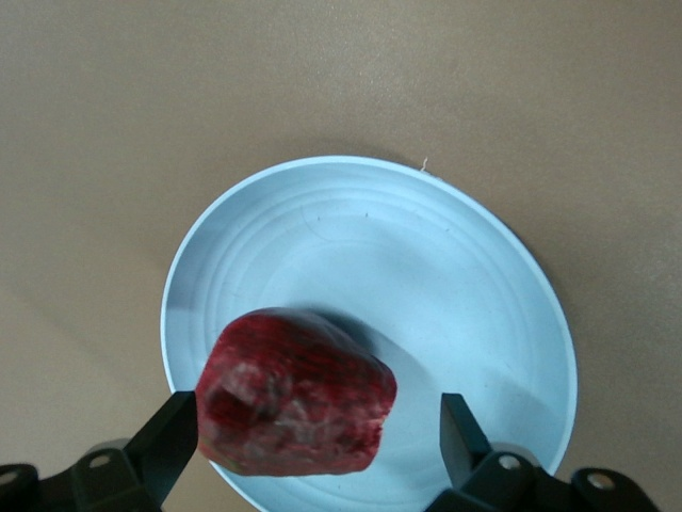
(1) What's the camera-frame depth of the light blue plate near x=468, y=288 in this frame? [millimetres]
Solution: 182 millimetres
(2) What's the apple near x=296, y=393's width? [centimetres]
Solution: 7.8 centimetres
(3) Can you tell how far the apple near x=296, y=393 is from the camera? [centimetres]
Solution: 14.5 centimetres
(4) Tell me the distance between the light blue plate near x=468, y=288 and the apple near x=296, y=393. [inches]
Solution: 3.5 inches
